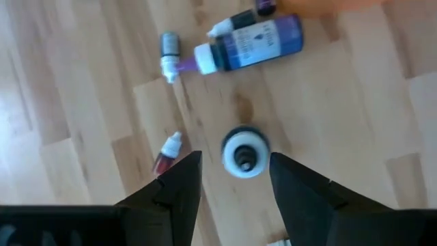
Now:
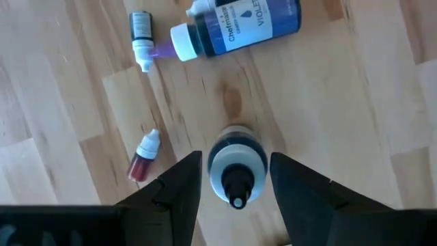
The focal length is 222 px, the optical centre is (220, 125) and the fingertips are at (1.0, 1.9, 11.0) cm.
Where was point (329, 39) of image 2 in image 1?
[329, 57]
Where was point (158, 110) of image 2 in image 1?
[180, 115]
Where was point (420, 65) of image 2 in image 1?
[409, 80]
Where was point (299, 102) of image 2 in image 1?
[302, 109]
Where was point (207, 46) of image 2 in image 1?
[225, 62]
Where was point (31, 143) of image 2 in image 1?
[70, 142]
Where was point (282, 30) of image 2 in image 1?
[288, 49]
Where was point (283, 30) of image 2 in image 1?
[289, 49]
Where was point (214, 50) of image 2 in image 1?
[230, 65]
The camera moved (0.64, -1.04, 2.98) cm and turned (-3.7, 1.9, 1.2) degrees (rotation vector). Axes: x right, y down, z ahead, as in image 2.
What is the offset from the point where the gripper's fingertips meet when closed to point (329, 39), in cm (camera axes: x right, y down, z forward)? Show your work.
In image 1: (329, 57)
Lens distortion: small
With the camera's turn undone = (329, 57) rotated by (3.7, -1.9, -1.2) degrees = (321, 40)
Parallax in x = 321 - 329 = -8 px, too small to triangulate
Depth by eye ≈ 18.4 cm
Right of the camera ≈ 9.2 cm
Down from the camera ≈ -7.2 cm
From the fingertips = (right, down, depth) - fingertips = (9.2, -7.2, 18.4) - (1.0, 1.9, 11.0) = (8.2, -9.1, 7.4) cm
Between the fingers? no
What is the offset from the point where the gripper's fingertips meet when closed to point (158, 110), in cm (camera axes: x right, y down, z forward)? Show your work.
In image 1: (180, 115)
Lens distortion: small
With the camera's turn undone = (180, 115) rotated by (3.7, -1.9, -1.2) degrees = (172, 101)
Parallax in x = 172 - 158 = 14 px
Pixels from centre = 172 - 220 = -48 px
Depth = (focal length * move right - pixels from centre * move ahead) / parallax = (222 * 0.64 - (-48) * 2.98) / 14 = (142.08 - (-143.04)) / 14 = 285.12 / 14 = 20.4 cm
Right of the camera = (x - centre x) * depth / focal length = (158 - 220) * 20.4 / 222 = -5.7 cm
Down from the camera = (y - centre y) * depth / focal length = (110 - 125) * 20.4 / 222 = -1.4 cm
From the fingertips = (right, down, depth) - fingertips = (-5.7, -1.4, 20.4) - (1.0, 1.9, 11.0) = (-6.7, -3.3, 9.4) cm
Between the fingers? no
